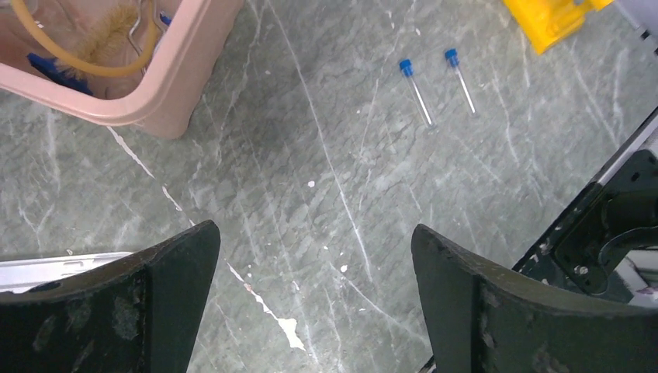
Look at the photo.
Query: Give the depth of the pink tub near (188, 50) relative to the camera.
Result: 22.2 cm
Query: Need the left-right offset of the pink tub wrt the fingertips.
Result: Left by 8.9 cm
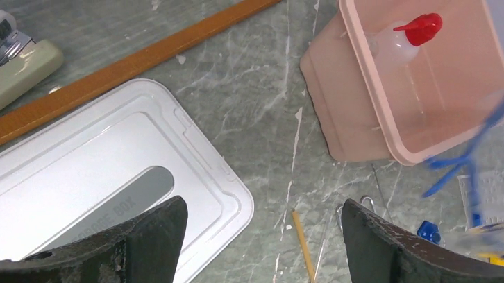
Query: Give the depth of the bottle relative to the camera.
Result: 40.9 cm
Query: Need the left-right offset of the bottle wrt the fingertips.
Result: Right by 16.5 cm
